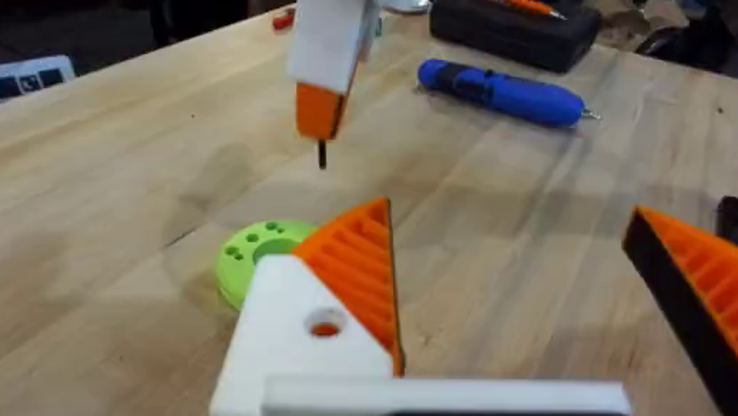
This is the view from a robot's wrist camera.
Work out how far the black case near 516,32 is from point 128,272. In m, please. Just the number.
0.608
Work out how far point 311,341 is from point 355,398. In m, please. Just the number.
0.029
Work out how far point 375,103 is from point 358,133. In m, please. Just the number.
0.078
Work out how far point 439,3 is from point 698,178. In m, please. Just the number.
0.452
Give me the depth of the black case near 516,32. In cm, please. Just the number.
74.3
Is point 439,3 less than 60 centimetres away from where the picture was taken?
no
